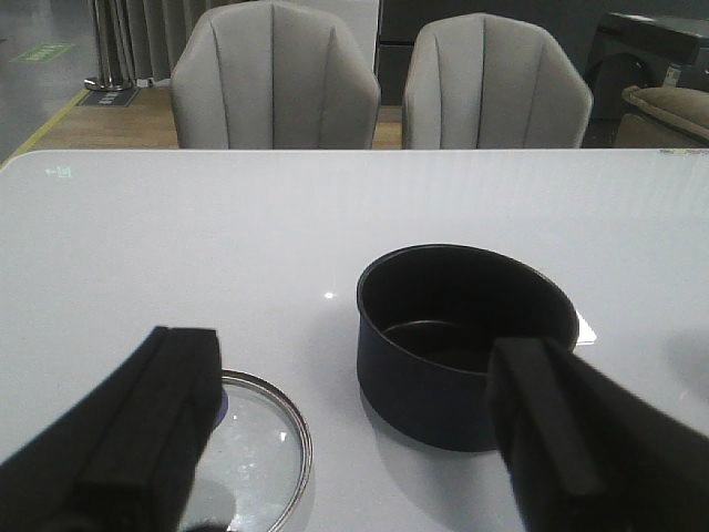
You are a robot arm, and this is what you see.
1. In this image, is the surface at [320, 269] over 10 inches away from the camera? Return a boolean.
True
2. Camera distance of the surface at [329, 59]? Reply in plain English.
It's 51.3 inches away.
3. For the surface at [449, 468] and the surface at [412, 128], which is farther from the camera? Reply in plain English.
That's the surface at [412, 128].
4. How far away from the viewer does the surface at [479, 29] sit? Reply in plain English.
I'd estimate 54.4 inches.
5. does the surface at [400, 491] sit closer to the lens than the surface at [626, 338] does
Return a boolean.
True
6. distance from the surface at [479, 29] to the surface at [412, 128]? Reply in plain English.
Somewhere around 13.2 inches.
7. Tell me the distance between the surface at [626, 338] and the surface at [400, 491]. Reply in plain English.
Around 11.6 inches.
